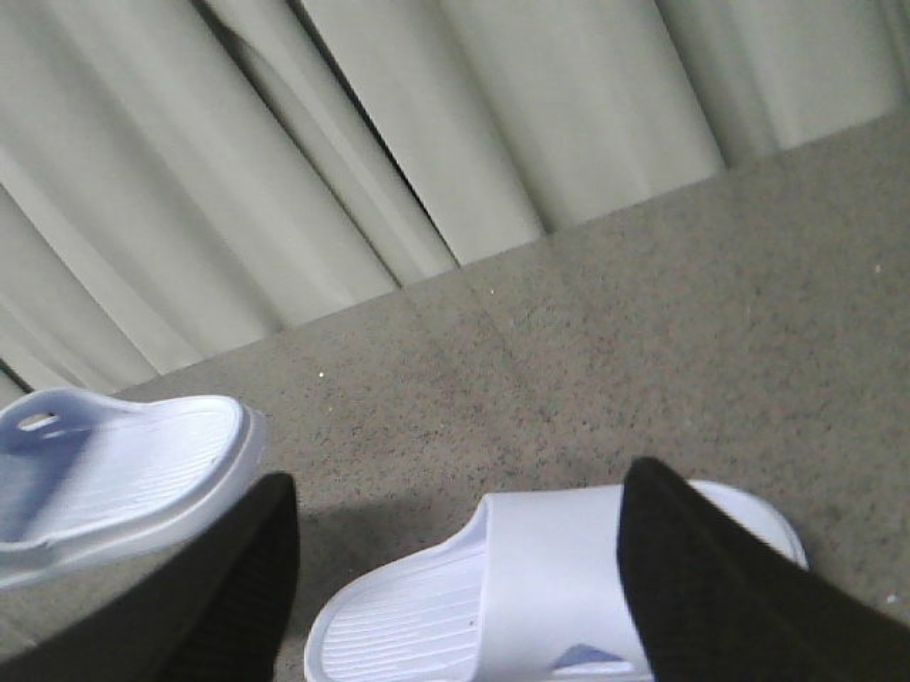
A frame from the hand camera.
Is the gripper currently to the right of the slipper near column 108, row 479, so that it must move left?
yes
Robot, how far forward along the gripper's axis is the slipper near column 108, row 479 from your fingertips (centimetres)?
21.0 cm
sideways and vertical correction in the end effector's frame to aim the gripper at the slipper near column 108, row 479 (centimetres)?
left 17.6 cm, down 12.7 cm
